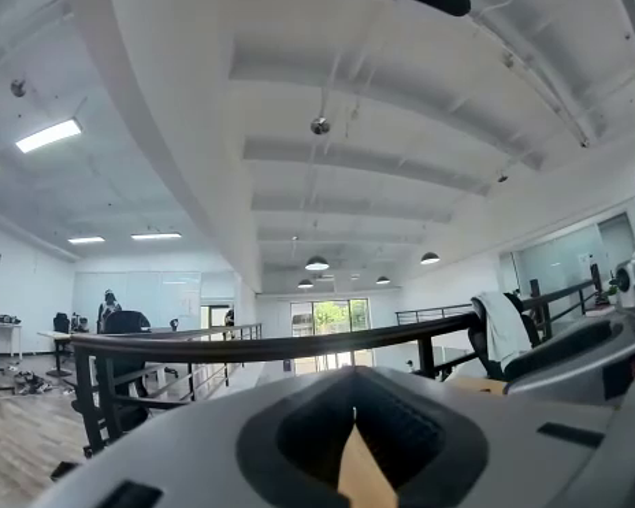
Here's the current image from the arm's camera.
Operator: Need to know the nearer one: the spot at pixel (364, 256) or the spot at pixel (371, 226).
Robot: The spot at pixel (371, 226).
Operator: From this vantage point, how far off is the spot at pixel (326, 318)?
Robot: 595 cm.
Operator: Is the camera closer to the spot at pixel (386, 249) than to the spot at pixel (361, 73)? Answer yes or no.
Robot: No.
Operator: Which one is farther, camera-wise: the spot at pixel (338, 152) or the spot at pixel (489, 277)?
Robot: The spot at pixel (489, 277).
